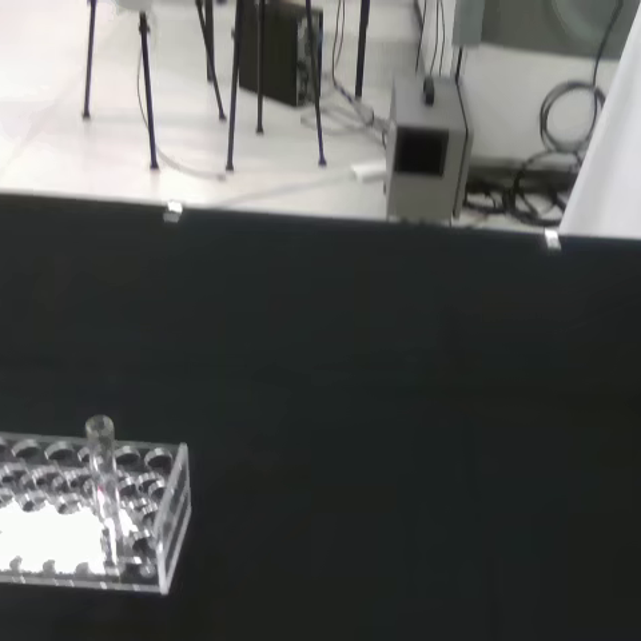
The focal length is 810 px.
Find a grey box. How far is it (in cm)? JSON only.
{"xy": [426, 148], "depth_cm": 213.8}
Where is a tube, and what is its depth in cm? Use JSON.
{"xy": [100, 462], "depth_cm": 54.3}
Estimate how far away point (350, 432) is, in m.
0.763
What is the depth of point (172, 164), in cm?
259.1
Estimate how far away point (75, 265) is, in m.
0.936
